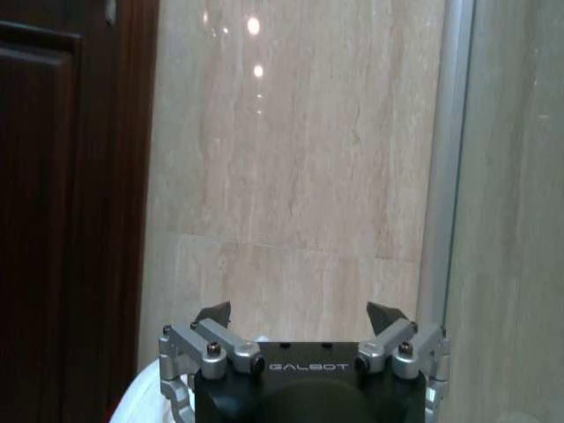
How far away from the viewer does the surface at column 515, row 255 sit? No need to be exact. Write numbers in words. Fifty-five centimetres
What is the distance between the camera and the surface at column 397, row 273? No need to be exact. Write numbers in words. Fifty-three centimetres
Checking: how far is the surface at column 359, row 119 from my camera right now? No need to be exact. Write numbers in words. Fifty-two centimetres
Depth estimate for the surface at column 114, row 18, please. No need to be exact. Write numbers in words. Fifty-seven centimetres
At what distance from the camera does the surface at column 263, row 113 appear? No need to be exact. Write numbers in words. Fifty-one centimetres
Estimate the distance from the camera to the surface at column 413, row 142. No need to be exact. Write numbers in words. Fifty-three centimetres
Find the real distance, not the image one, between the surface at column 114, row 18 and the surface at column 413, row 142. No need to be exact. Write numbers in words. Sixty-two centimetres
What's the range from the camera to the surface at column 189, row 305? No need to be exact. Write numbers in words. Fifty-one centimetres
